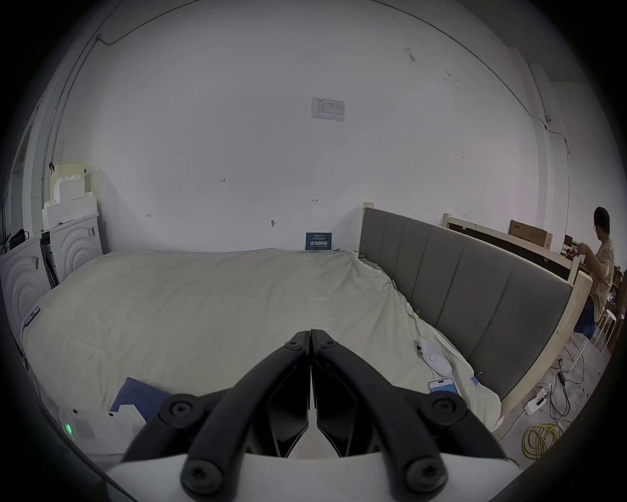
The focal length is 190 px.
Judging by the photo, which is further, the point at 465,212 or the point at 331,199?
the point at 465,212

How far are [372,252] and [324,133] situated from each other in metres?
0.819

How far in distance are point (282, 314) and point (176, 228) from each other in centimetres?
108.5

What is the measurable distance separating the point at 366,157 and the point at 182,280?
1.312m

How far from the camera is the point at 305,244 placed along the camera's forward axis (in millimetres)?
1272

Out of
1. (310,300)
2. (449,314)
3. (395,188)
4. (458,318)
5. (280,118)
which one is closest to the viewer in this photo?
(458,318)

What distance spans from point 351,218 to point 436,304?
87.9cm

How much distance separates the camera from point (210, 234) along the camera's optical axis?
114.6cm

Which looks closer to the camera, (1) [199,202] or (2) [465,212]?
(1) [199,202]

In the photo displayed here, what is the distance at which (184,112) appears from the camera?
0.842m

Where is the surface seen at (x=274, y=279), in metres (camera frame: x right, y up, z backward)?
(-0.171, -0.122, -0.796)

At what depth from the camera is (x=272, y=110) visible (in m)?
0.957

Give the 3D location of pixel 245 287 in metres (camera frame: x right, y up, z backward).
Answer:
(-0.280, -0.147, -0.713)

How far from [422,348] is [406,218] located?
1.705 ft

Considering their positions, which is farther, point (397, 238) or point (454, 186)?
point (454, 186)

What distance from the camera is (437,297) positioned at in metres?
0.490

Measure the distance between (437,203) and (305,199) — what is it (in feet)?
3.672

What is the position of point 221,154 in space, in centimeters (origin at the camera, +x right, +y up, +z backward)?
(-59.8, 62.7, -100.2)

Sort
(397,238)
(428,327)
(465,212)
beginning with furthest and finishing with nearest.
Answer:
(465,212) > (397,238) > (428,327)

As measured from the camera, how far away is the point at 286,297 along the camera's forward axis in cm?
66.7

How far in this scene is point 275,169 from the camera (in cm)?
109.1

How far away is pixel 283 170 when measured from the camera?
3.614 feet

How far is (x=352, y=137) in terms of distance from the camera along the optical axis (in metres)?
1.086
